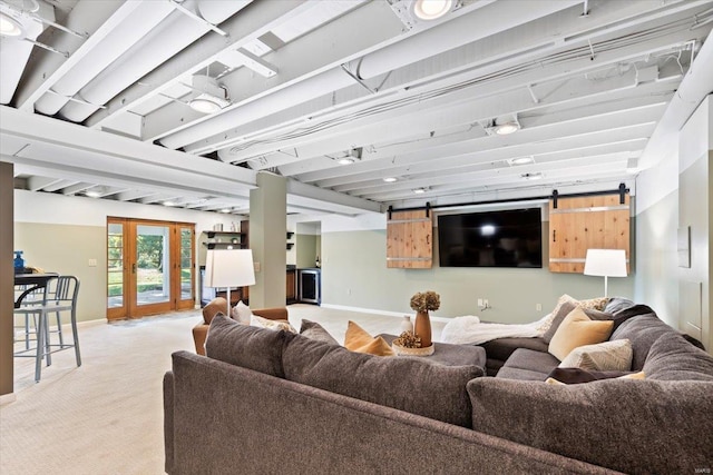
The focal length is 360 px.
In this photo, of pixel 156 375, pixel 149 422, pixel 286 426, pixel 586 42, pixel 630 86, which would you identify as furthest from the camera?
pixel 156 375

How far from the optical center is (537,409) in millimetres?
995

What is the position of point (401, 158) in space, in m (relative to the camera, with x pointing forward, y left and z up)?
(4.27, -0.53, 0.93)

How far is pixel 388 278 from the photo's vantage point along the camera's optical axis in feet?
25.5

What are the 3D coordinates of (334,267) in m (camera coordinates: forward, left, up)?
(8.62, 0.52, -0.72)

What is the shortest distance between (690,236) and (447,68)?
6.68ft

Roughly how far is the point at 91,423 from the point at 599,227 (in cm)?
653

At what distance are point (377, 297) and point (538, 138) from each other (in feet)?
17.2

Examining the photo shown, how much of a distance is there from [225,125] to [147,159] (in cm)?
111

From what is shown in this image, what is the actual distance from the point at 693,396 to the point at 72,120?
13.4 ft

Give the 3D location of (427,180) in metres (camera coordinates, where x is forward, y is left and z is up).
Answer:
(5.54, -1.08, 0.87)

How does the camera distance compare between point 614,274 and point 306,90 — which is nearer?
point 306,90

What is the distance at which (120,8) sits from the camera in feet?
5.26

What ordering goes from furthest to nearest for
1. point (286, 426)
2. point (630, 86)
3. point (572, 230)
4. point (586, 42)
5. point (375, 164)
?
point (572, 230) > point (375, 164) > point (630, 86) > point (586, 42) > point (286, 426)

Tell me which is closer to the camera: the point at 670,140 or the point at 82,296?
the point at 670,140

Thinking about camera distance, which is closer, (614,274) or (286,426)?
(286,426)

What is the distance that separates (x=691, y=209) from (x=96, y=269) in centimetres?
828

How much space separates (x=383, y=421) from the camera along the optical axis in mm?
1168

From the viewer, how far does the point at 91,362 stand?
4262 millimetres

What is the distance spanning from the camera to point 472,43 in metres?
2.00

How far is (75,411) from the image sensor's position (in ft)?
9.64

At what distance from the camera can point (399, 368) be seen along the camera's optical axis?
131cm

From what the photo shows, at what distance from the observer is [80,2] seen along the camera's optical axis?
175 cm
